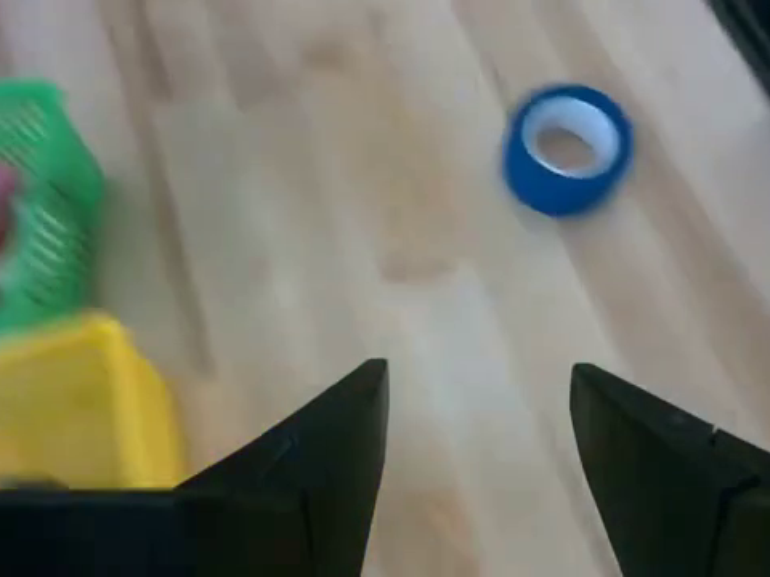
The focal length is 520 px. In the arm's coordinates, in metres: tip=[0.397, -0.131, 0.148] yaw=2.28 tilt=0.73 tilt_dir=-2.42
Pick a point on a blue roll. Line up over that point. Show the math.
Blue roll: pixel (567, 148)
Going straight down, the gripper lands at: (462, 446)
Offset right in the image ≈ 0.059 m
Offset up in the image ≈ 0.151 m
Image right, in the arm's axes = (cos(yaw), sin(yaw)) = (cos(2.28), sin(2.28)) = (-0.651, 0.759)
Image up, in the arm's axes = (-sin(yaw), cos(yaw)) = (-0.759, -0.651)
Move = offset right × image right + offset up × image up = 0.059 × (-0.651, 0.759) + 0.151 × (-0.759, -0.651) = (-0.153, -0.054) m
New position = tip + move = (0.397, -0.131) + (-0.153, -0.054) = (0.244, -0.185) m
Length of the move = √((-0.153)² + (-0.054)²) = 0.162 m
Lined up before the move (within 0.02 m)? 0.162 ≥ 0.02, so no
